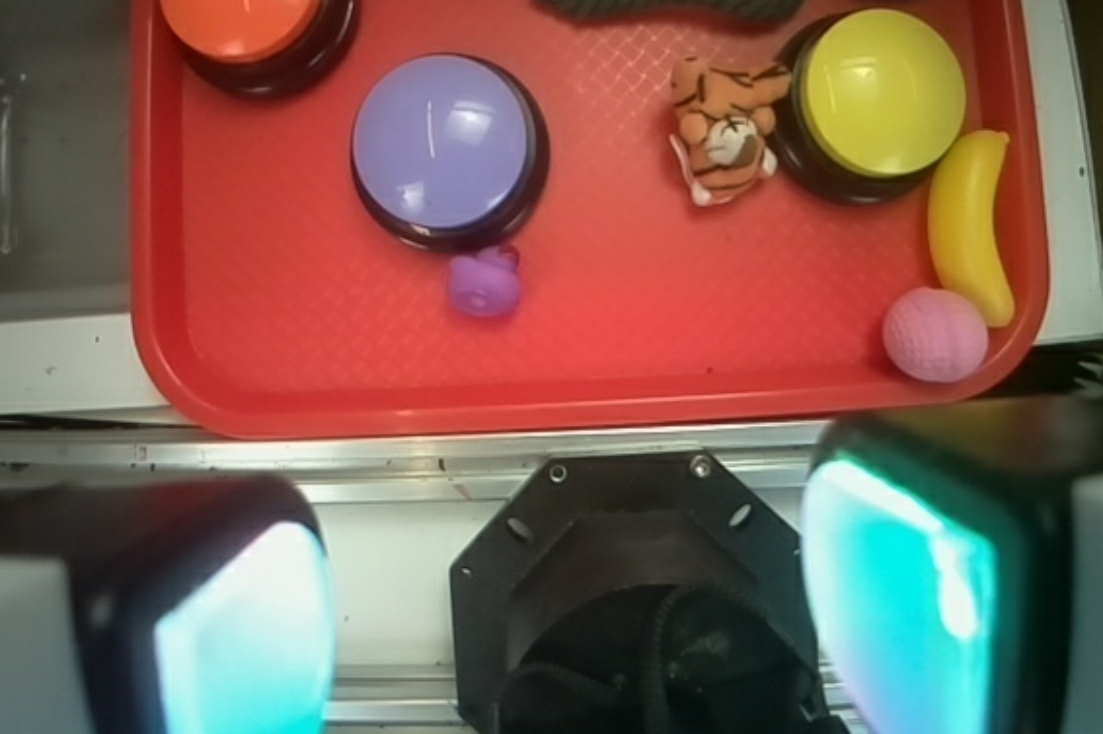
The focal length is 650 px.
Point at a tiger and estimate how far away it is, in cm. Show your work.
Pixel: (727, 119)
Edge pixels: (721, 203), (731, 69)
Apparent size = √((731 − 721)² + (203 − 69)²) = 134 px
Real size ≈ 5.7 cm
Depth = focal length × real size ÷ apparent size = 650 × 5.7 ÷ 134 = 27.6 cm
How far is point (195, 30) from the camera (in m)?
0.263
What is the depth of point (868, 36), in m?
0.263
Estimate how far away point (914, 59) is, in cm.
26.2
